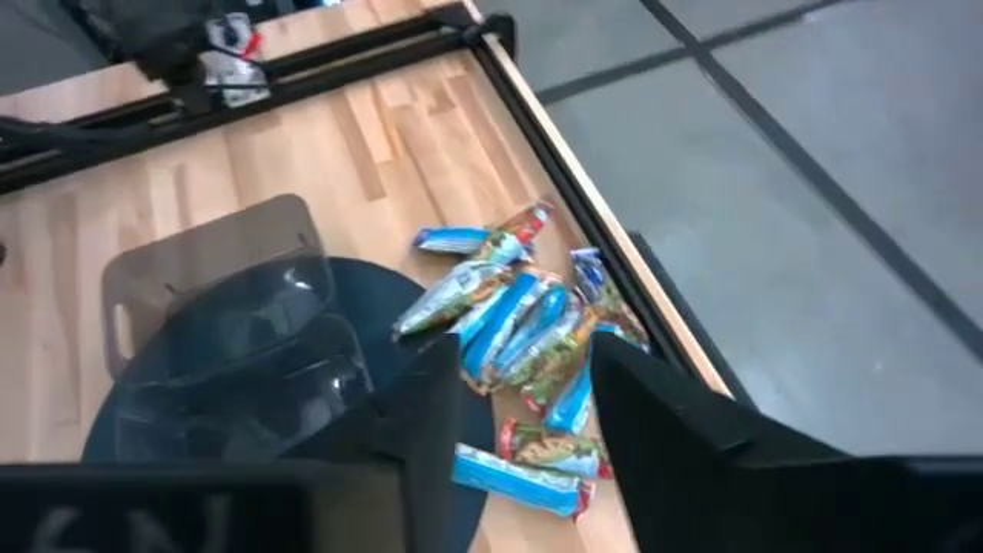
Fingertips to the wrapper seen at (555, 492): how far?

344 millimeters

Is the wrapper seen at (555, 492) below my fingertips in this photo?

yes

